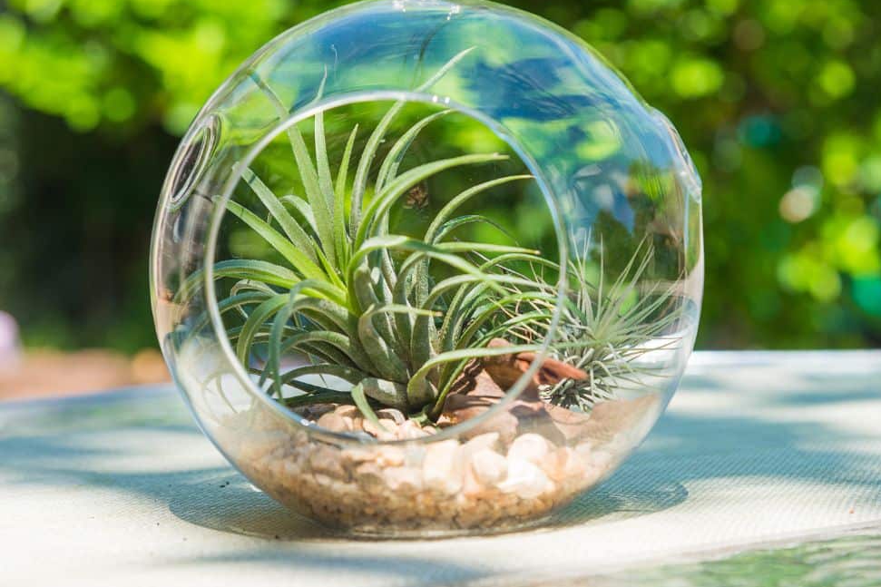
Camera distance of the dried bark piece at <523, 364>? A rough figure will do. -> Close to 17 inches.
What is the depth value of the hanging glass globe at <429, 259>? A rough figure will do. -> It's 18 inches away.
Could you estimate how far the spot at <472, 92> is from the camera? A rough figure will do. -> Looks like 17 inches.
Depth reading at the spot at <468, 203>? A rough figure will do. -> 19 inches from the camera.
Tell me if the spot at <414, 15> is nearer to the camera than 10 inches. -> No.
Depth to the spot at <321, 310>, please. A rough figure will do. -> Estimated at 17 inches.
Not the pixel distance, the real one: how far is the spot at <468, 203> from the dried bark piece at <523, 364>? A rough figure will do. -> The distance is about 2 inches.
